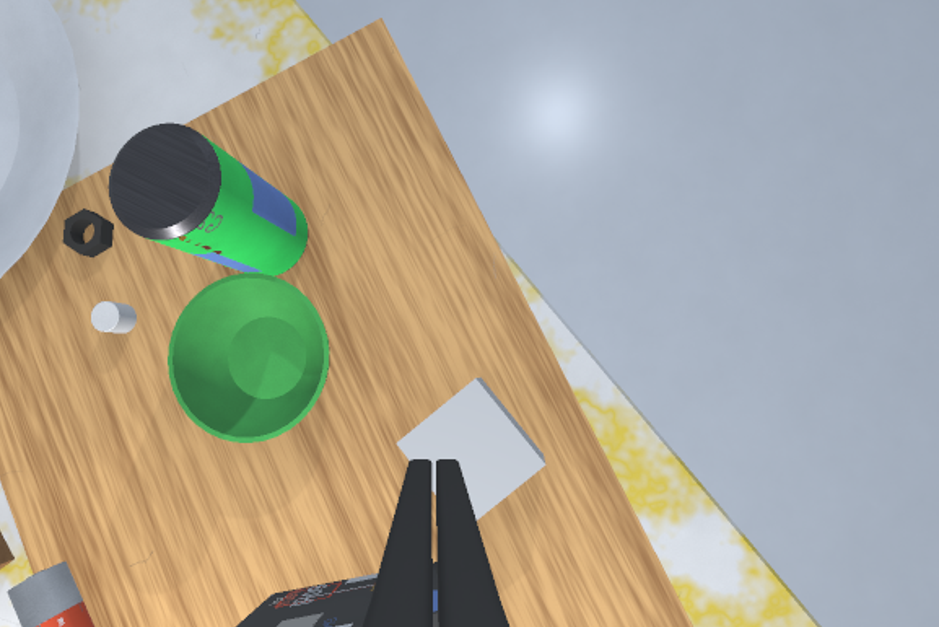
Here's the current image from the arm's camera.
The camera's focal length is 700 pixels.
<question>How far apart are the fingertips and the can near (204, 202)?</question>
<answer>18.8cm.</answer>
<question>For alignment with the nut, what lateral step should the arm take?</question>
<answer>22.6cm left.</answer>
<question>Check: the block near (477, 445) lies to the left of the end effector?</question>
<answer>No.</answer>
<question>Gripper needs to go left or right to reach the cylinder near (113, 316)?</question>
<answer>Left.</answer>
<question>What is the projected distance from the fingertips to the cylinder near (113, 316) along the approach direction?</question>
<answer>25.2cm.</answer>
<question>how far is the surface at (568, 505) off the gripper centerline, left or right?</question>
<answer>7.9cm right.</answer>
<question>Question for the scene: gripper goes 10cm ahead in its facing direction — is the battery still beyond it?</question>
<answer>Yes.</answer>
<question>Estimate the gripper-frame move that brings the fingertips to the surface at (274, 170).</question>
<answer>9.8cm left, 0.6cm up and 30.3cm forward.</answer>
